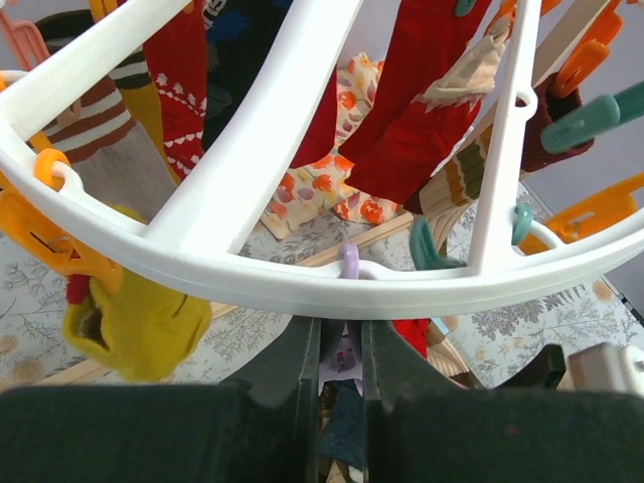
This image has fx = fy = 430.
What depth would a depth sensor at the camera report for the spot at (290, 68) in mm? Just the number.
138
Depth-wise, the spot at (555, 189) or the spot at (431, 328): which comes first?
spot at (431, 328)
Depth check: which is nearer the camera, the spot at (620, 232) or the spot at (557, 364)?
spot at (620, 232)
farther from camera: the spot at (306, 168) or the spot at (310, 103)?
spot at (306, 168)
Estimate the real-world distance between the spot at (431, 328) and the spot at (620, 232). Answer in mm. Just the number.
440
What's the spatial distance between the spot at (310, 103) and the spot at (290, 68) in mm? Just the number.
13
